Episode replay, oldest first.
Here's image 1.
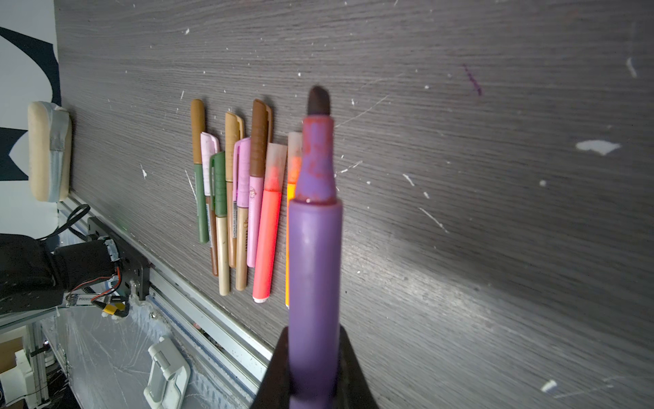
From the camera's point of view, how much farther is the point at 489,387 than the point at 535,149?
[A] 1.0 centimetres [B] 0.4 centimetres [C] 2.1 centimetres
C
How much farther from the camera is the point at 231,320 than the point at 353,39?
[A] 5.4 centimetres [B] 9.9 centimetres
B
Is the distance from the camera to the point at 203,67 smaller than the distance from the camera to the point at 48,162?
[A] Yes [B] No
A
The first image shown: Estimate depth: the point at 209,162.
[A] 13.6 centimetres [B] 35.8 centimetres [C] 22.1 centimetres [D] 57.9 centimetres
C
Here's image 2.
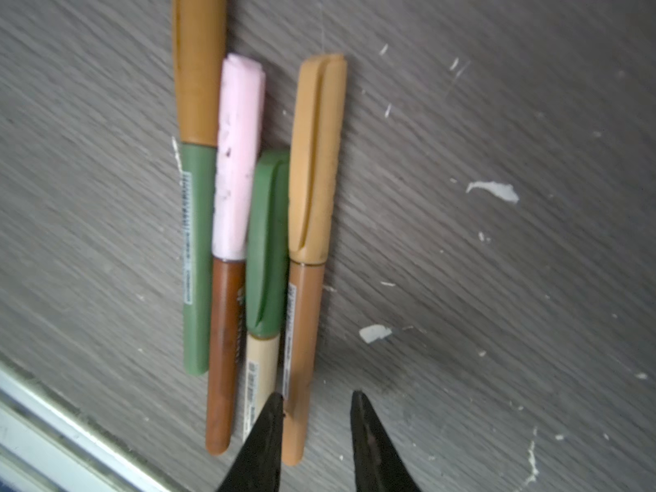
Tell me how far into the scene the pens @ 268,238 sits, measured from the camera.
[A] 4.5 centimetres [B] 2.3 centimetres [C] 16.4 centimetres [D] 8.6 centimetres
D
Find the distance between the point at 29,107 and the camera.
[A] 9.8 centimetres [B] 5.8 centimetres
A
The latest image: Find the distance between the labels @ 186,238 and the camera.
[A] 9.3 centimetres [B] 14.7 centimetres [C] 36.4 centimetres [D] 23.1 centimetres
A
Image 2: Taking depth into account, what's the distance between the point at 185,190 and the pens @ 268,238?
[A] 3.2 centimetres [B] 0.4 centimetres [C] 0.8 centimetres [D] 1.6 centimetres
A
